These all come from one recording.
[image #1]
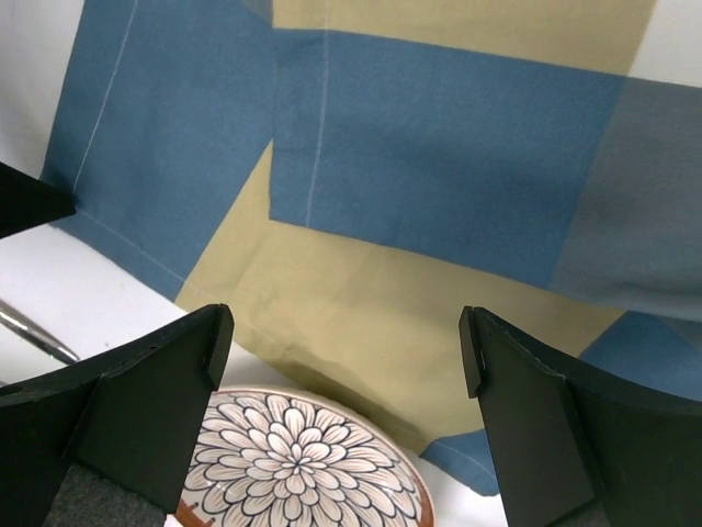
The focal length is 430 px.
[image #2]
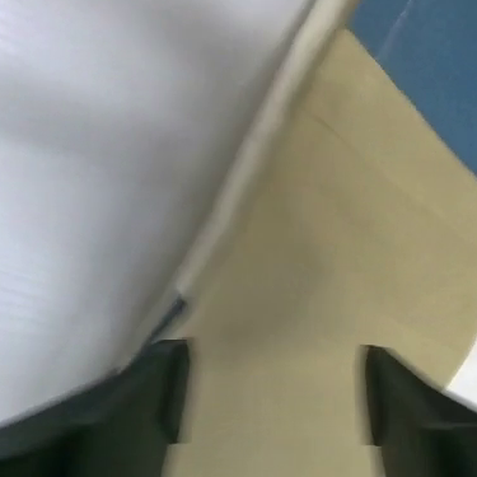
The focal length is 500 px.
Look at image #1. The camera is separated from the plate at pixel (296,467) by 32.2 cm.
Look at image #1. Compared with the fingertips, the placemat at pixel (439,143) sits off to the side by 4.2 cm to the right.
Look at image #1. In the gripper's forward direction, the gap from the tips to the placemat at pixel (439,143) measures 8.9 cm.
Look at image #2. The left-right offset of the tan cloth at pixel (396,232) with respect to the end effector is 5.3 cm to the right.
